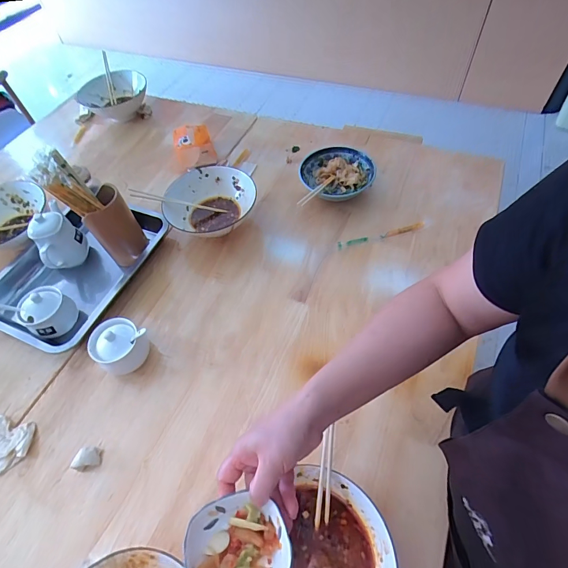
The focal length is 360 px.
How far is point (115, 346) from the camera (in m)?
0.583
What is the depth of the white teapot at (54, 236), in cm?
75.0
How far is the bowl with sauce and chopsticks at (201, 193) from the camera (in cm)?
79.4
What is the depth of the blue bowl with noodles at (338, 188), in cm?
83.8
